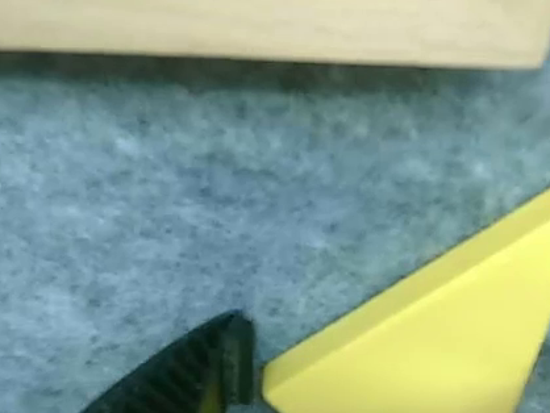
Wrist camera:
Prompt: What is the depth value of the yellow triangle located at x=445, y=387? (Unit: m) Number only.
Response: 0.106

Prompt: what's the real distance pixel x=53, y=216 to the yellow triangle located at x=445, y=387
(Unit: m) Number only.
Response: 0.075

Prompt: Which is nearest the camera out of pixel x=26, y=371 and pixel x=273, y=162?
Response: pixel x=273, y=162

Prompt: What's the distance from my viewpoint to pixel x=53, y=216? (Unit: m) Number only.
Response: 0.103

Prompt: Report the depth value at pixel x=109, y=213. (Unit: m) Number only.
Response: 0.103

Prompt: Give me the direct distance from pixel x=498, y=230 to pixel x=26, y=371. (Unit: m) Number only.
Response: 0.093

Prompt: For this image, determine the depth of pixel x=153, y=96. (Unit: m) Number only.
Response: 0.093

